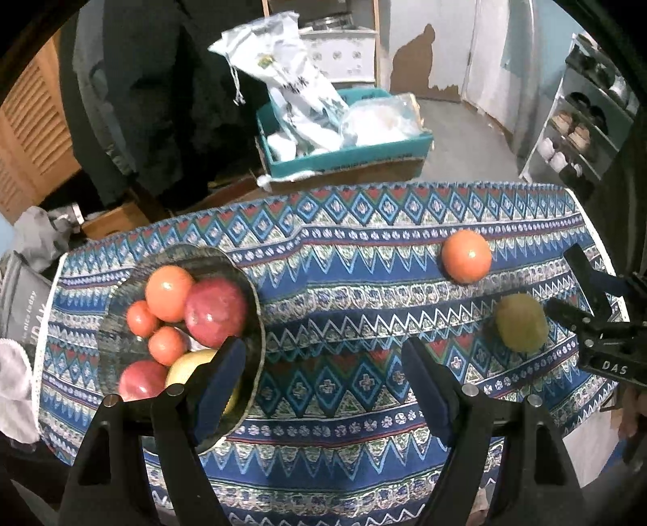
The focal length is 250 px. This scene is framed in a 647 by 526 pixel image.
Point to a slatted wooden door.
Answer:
[28,134]

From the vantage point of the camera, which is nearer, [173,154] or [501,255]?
[501,255]

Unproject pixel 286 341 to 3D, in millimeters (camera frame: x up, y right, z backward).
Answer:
(-70, -36, -247)

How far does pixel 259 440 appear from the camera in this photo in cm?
20.3

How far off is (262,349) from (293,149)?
0.425 meters

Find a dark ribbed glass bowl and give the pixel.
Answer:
[251,291]

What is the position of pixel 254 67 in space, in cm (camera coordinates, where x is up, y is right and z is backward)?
(35.9, -11.7, -31.2)

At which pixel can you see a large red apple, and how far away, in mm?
(216, 312), 213 mm

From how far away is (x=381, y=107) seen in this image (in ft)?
1.368

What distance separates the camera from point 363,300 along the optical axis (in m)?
0.250

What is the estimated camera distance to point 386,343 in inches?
9.15

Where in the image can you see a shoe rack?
(582, 134)

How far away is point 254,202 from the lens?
1.075 ft

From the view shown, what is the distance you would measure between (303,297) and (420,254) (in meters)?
0.152

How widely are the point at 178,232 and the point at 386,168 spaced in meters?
0.415

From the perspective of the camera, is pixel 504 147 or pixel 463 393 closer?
pixel 463 393

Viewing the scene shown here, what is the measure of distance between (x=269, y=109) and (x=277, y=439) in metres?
0.627

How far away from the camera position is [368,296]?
0.254m

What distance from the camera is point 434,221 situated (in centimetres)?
30.7

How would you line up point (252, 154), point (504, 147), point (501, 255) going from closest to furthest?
point (501, 255) → point (252, 154) → point (504, 147)

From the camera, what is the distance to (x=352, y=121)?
1.448 feet
